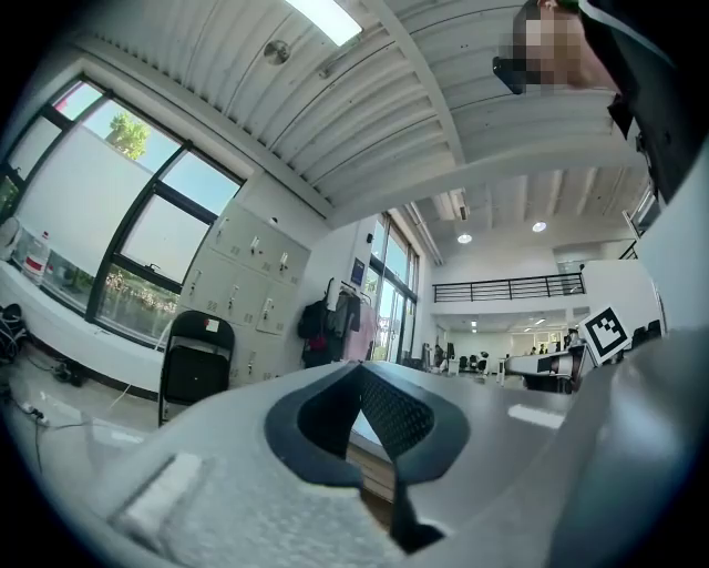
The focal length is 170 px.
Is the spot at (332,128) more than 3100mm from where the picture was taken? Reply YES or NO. NO
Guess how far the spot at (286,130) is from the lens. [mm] That's 1380mm.
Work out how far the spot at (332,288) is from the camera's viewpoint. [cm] Around 220.4cm.
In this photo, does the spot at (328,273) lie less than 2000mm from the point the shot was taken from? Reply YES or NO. NO
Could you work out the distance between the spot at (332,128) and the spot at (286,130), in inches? Close to 20.8in.
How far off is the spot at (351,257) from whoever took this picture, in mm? That's 2937mm.
